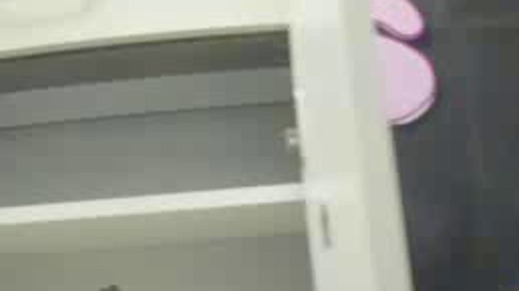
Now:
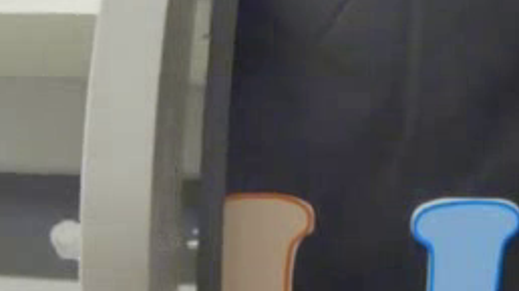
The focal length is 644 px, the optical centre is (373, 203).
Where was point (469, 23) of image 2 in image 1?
[518, 133]
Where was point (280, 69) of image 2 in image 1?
hidden
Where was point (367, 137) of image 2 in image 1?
[451, 248]
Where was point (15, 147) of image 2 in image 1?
out of view
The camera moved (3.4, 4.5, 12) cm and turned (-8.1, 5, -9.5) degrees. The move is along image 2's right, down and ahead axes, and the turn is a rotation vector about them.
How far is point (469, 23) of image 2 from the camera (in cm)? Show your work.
In image 1: (518, 133)
Lens distortion: too large to triangulate
Depth ≈ 78.2 cm
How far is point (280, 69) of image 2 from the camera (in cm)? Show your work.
In image 1: hidden, so can't triangulate
Depth ≈ 72.2 cm
